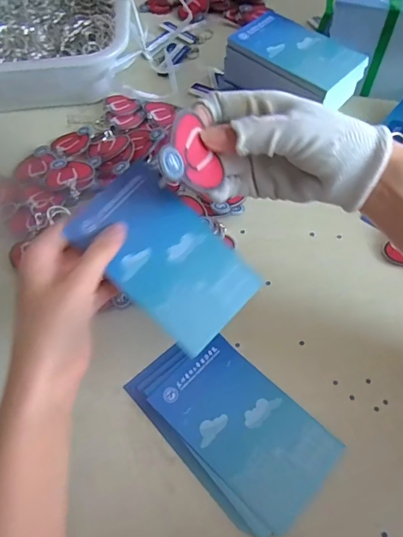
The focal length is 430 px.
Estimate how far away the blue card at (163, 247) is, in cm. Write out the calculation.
Opposite edges: (98, 192), (232, 318)
Actual size ≈ 13.8 cm
Size in the image = √((232 − 98)² + (318 − 192)²) = 184 px
Distance from the camera = focal length × actual size / size in the image = 430 × 13.8 / 184 = 32.2 cm
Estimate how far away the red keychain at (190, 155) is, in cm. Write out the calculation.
Opposite edges: (192, 111), (192, 189)
Actual size ≈ 4.9 cm
Size in the image = 189 − 111 = 78 px
Distance from the camera = focal length × actual size / size in the image = 430 × 4.9 / 78 = 27.0 cm
